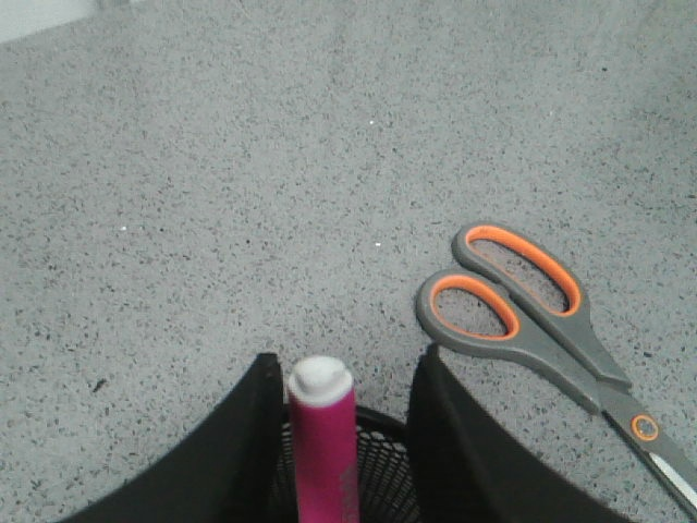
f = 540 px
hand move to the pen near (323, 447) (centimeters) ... 0.5 left, then 1.7 down, then 0.2 forward
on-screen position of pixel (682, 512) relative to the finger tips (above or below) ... below
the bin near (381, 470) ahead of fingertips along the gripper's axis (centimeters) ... 1.8
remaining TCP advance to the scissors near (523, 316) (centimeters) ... 13.0
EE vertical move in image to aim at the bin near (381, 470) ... down
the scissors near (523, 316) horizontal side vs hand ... right
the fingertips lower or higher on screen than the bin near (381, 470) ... higher
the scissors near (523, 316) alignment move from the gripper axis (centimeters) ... 8.5 right, then 5.3 down
